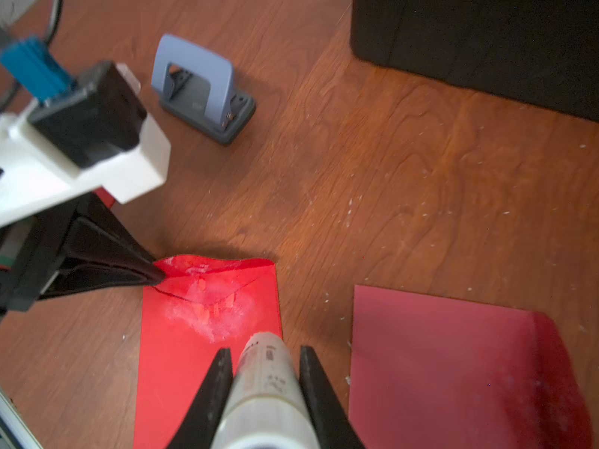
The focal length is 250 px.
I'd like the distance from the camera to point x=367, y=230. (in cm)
20.8 centimetres
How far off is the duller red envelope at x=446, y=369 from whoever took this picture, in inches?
6.9 inches
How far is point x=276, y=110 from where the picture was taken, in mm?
253 millimetres
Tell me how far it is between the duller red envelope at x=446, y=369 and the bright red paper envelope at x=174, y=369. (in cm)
18.5 centimetres
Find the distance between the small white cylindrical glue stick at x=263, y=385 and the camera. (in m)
0.064 metres
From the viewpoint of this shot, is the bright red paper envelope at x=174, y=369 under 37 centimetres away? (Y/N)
Y
